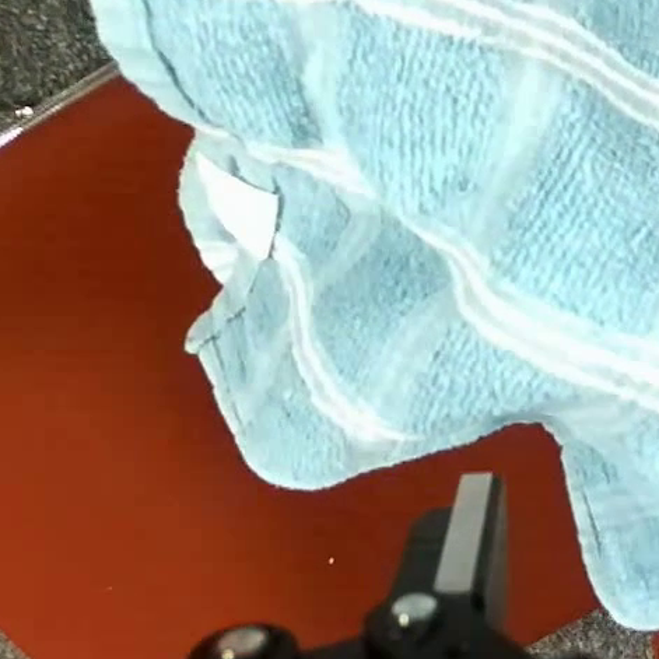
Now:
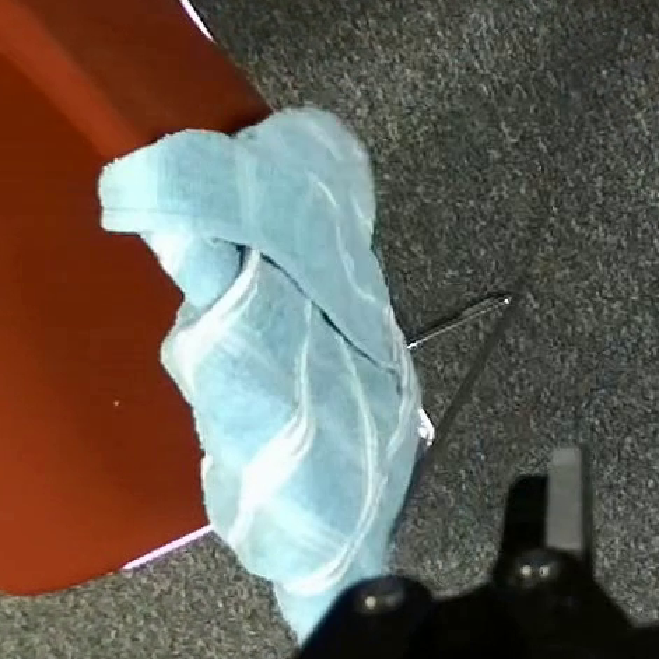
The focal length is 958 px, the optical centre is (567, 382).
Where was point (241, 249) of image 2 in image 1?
moved
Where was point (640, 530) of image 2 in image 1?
out of view
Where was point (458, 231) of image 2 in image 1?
hidden
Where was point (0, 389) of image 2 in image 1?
[190, 557]
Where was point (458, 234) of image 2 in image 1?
hidden
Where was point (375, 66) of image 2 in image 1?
hidden
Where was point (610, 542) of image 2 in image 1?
out of view
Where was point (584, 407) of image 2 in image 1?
out of view
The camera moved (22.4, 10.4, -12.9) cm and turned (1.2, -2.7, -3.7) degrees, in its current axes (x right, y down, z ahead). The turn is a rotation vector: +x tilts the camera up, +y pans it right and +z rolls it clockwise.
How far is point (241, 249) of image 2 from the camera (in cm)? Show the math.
Same point in image 1: it moved, so can't triangulate
Estimated depth ≈ 39.4 cm
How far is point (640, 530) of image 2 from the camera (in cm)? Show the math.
Same point in image 1: out of view, so can't triangulate
Estimated depth ≈ 127.1 cm
